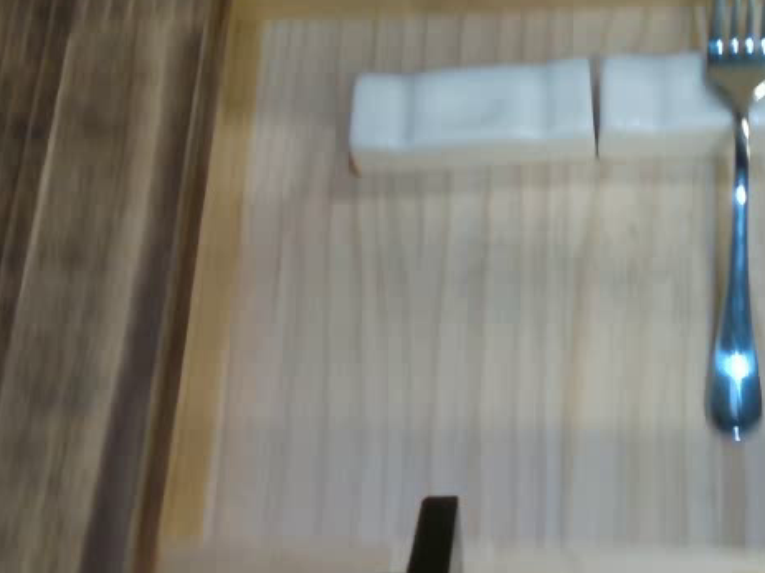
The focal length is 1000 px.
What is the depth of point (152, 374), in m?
0.305
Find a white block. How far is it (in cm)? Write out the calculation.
Position in the image: (517, 111)
Edges: (350, 124), (591, 108)
Apparent size = √((591 − 350)² + (124 − 108)²) = 242 px
True size ≈ 10.3 cm
Distance from the camera = focal length × true size / apparent size = 1000 × 10.3 / 242 = 42.6 cm
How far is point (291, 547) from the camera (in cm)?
30.4
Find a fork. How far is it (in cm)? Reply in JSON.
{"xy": [737, 52], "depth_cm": 41.4}
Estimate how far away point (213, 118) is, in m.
0.344
